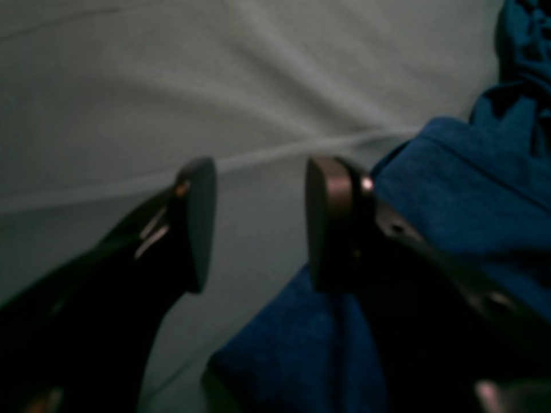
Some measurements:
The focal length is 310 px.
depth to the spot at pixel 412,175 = 17.8 cm
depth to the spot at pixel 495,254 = 16.6 cm
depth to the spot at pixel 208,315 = 17.0 cm
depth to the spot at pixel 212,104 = 20.6 cm
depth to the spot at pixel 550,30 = 22.6 cm
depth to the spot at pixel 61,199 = 17.8 cm
